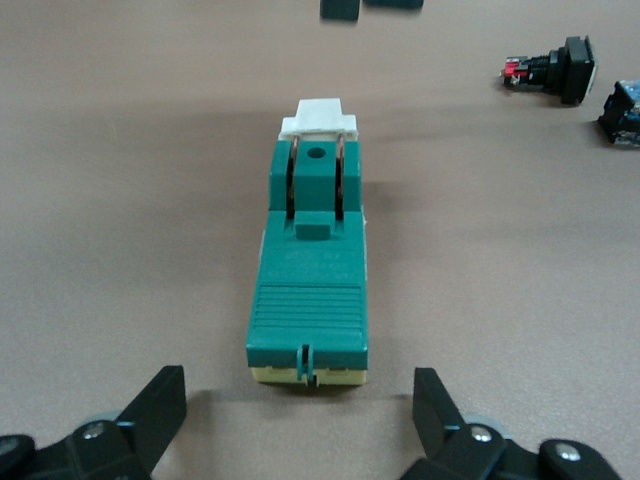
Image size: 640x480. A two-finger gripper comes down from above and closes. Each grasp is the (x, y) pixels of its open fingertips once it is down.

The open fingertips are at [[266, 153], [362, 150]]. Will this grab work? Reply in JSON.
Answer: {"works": false, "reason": "off_balance"}

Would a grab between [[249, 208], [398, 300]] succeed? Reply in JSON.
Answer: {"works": true}

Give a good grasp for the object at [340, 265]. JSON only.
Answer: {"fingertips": [[244, 239], [386, 239]]}

